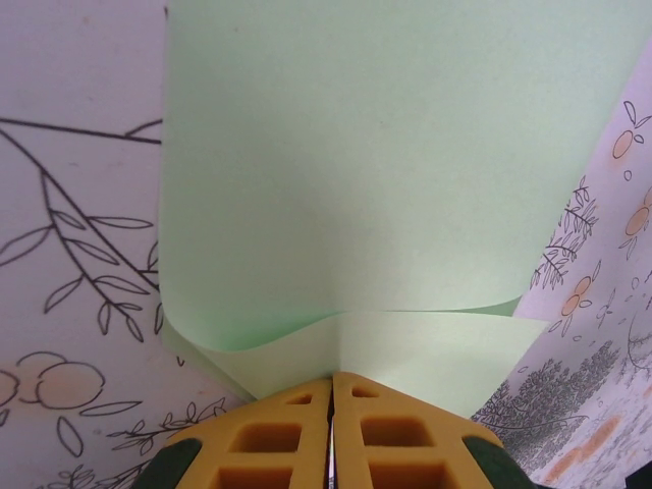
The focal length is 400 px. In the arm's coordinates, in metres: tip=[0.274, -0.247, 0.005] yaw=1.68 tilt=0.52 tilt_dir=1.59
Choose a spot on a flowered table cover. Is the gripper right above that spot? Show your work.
Flowered table cover: pixel (71, 204)
Where the gripper would land: (328, 392)
Error right in the picture: about -0.038 m
Error up in the picture: about 0.056 m
Picture right, in the arm's axes = (cos(yaw), sin(yaw)) = (cos(1.68), sin(1.68)) = (-0.109, 0.994)
Picture up, in the arm's axes = (-sin(yaw), cos(yaw)) = (-0.994, -0.109)
Move = error right * picture right + error up * picture up = -0.038 * (-0.109, 0.994) + 0.056 * (-0.994, -0.109) = (-0.052, -0.044) m
Goal = tip + move = (0.274, -0.247) + (-0.052, -0.044) = (0.222, -0.291) m
Distance to move = sqrt((-0.052)^2 + (-0.044)^2) = 0.068 m
Lined up (within 0.02 m)? 0.068 >= 0.02, so no
